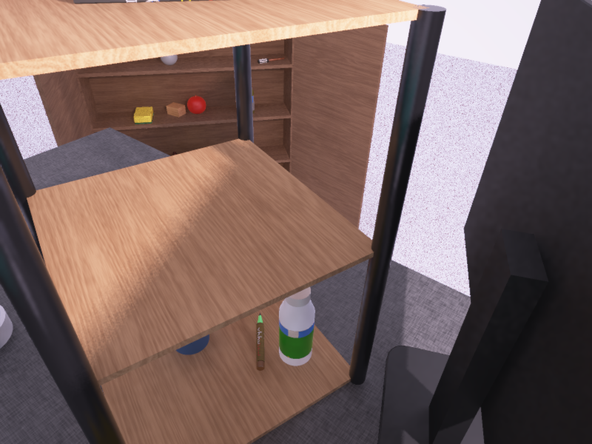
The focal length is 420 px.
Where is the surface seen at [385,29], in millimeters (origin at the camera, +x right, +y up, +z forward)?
(306, 653, 1445)

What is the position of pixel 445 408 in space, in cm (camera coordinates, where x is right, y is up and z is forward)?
(14.9, -18.5, 42.3)

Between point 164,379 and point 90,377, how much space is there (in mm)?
269

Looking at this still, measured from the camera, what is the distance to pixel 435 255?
6.258 feet

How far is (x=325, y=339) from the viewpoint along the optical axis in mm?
585

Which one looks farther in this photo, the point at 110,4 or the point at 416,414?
the point at 416,414

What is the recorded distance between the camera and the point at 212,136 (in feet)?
6.856

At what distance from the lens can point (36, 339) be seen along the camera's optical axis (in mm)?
240

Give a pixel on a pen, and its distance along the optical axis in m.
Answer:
(260,345), 0.562 m

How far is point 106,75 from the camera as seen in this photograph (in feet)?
5.462

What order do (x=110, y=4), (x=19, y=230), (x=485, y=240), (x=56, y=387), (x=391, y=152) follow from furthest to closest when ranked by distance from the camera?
(x=56, y=387) > (x=485, y=240) > (x=391, y=152) > (x=110, y=4) > (x=19, y=230)

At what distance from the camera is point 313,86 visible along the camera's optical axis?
5.837 ft

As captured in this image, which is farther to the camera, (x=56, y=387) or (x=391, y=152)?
(x=56, y=387)

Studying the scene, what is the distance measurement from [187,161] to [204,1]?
10.91 inches

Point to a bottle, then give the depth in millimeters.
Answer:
(296,328), 505 millimeters

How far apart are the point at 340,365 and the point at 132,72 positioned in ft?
5.058

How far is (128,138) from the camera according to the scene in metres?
1.063

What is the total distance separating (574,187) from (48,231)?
1.492ft

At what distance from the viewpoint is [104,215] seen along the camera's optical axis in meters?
0.444
